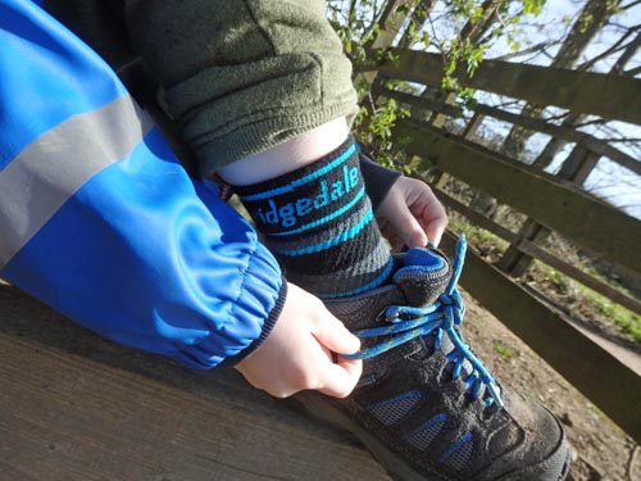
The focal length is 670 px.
| the sock cuff seen at (307, 195) depth (from camera) | 17 inches |
| estimated depth of the elasticated cuff seen at (263, 331) | 16 inches |
